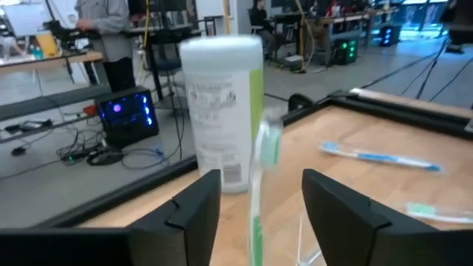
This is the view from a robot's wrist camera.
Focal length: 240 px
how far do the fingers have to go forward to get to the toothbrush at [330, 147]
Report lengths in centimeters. The toothbrush at [330, 147] is 31.1 centimeters ahead.
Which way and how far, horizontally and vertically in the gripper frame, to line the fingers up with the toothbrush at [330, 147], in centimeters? You'd move 15.9 centimeters right and 11.6 centimeters down.
